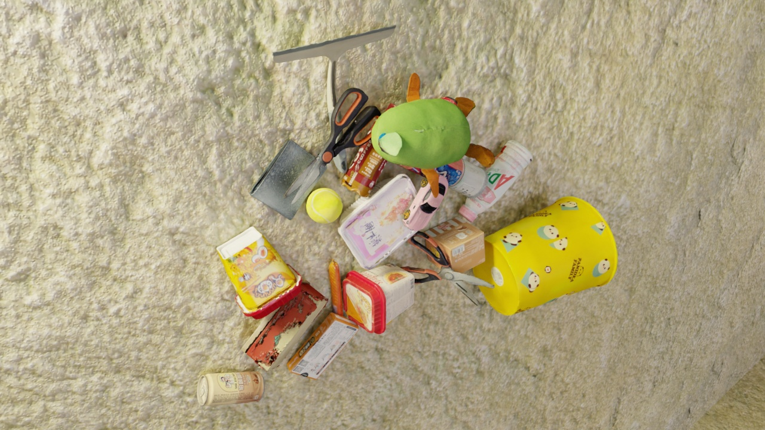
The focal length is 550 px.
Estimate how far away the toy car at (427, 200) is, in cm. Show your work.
Opposite edges: (441, 175), (411, 229)
Physical span across the view ≈ 12.1 cm
Span in pixels = √((441 - 411)² + (229 - 175)²) = 62 px
Depth = focal length × physical span / span in pixels = 550 × 12.1 / 62 = 107.3 cm
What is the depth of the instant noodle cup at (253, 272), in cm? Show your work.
Opposite edges: (235, 236), (279, 307)
Physical span across the view ≈ 14.6 cm
Span in pixels = √((279 - 235)² + (307 - 236)²) = 84 px
Depth = focal length × physical span / span in pixels = 550 × 14.6 / 84 = 95.6 cm
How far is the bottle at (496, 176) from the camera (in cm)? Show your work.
Opposite edges: (523, 145), (465, 218)
Physical span across the view ≈ 20.4 cm
Span in pixels = √((523 - 465)² + (218 - 145)²) = 93 px
Depth = focal length × physical span / span in pixels = 550 × 20.4 / 93 = 120.6 cm
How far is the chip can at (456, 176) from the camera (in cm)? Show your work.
Opposite edges: (404, 166), (471, 197)
Physical span across the view ≈ 14.8 cm
Span in pixels = √((471 - 404)² + (197 - 166)²) = 74 px
Depth = focal length × physical span / span in pixels = 550 × 14.8 / 74 = 110.0 cm
